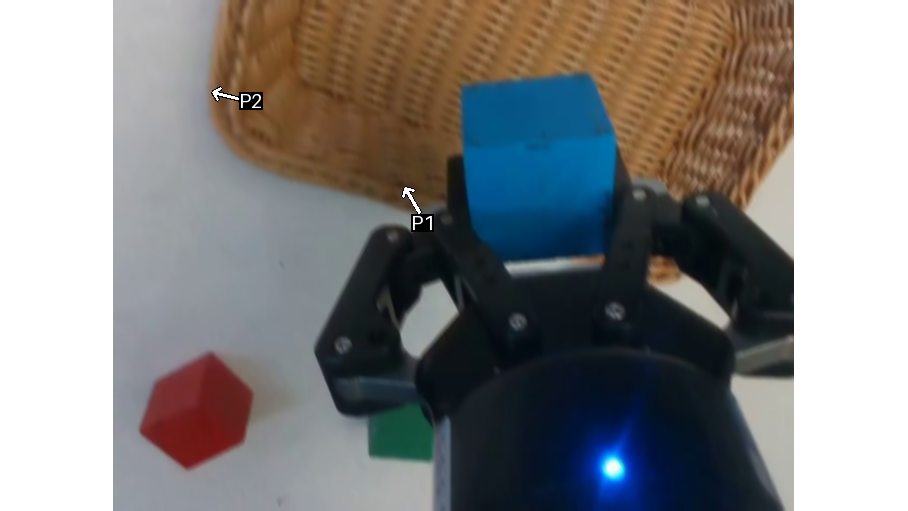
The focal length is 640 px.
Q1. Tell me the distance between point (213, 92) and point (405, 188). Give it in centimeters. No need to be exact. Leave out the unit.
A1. 11

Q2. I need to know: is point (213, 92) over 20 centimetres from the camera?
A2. Yes

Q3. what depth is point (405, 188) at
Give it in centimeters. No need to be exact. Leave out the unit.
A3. 35

